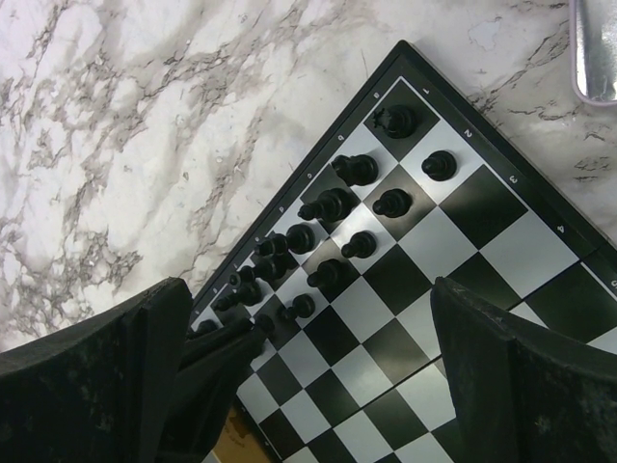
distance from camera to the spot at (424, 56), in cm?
22.4
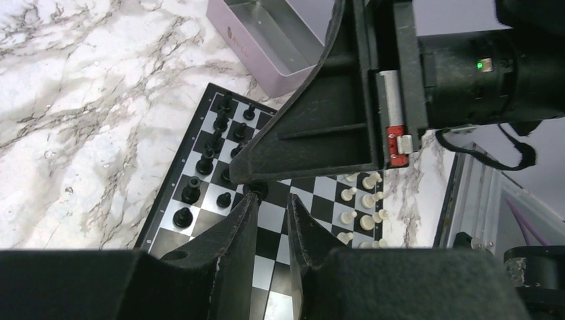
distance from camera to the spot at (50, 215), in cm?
28.0
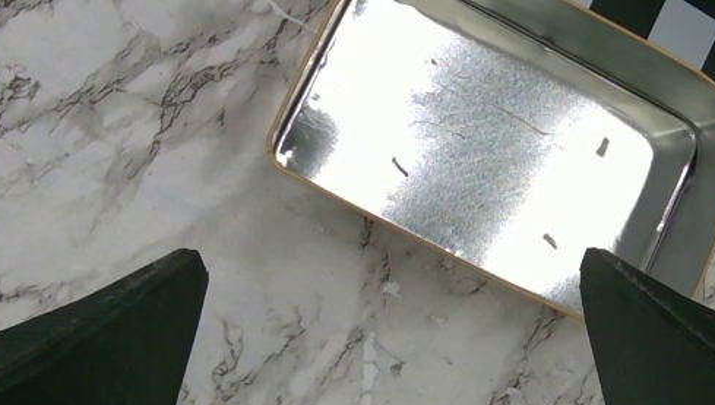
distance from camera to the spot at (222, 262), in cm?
29.4
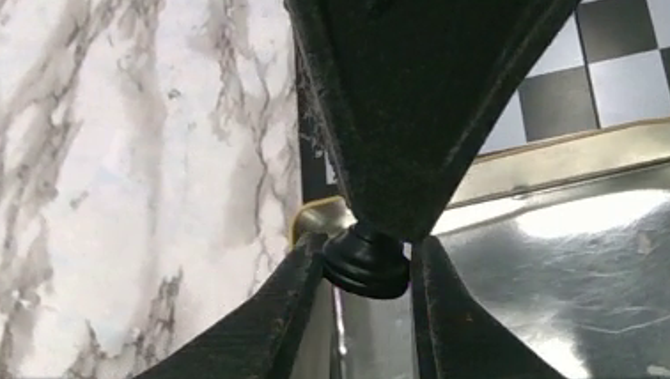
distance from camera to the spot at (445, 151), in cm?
11.4
